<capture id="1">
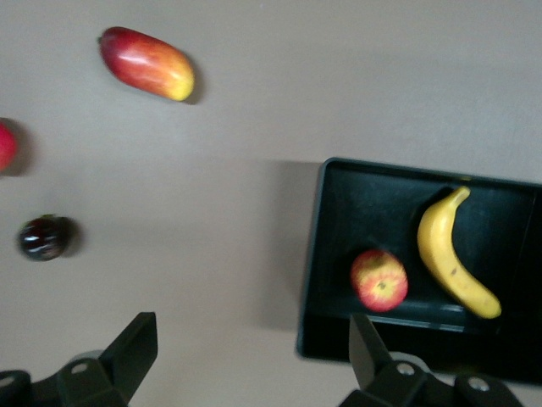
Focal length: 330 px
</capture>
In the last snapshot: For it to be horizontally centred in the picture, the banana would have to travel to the left.
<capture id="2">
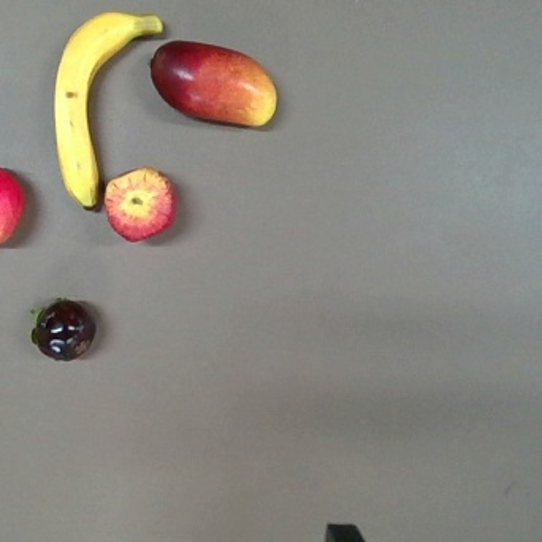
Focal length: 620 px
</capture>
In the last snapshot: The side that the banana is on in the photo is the left.
